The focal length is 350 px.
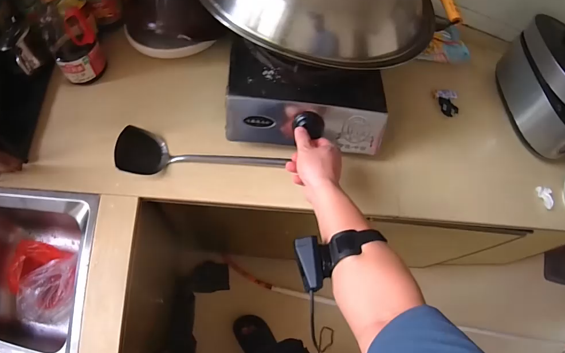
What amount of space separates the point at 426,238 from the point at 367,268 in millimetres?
508

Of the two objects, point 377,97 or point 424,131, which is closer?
point 377,97

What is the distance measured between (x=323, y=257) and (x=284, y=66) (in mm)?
349

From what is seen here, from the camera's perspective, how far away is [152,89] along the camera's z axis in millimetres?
687

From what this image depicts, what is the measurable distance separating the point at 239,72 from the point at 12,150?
1.571 ft

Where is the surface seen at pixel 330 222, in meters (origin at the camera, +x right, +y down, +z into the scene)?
(0.064, 0.060, 0.466)

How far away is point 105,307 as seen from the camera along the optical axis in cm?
50.7

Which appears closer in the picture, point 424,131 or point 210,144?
point 210,144

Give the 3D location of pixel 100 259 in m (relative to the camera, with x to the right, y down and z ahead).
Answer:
(-0.312, 0.144, 0.539)

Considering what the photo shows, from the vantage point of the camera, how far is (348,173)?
0.680 metres

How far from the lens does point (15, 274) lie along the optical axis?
55.7 cm

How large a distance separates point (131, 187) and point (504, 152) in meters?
0.893

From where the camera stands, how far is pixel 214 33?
2.201ft

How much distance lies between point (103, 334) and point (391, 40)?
69.2 cm

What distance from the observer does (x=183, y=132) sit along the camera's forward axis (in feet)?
2.141

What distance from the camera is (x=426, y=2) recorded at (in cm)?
54.2

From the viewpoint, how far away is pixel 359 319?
0.374 metres

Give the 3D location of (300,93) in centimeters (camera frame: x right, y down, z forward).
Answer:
(3.5, -14.2, 59.7)

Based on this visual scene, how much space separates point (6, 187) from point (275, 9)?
0.619 meters

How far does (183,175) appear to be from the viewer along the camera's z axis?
0.623 m
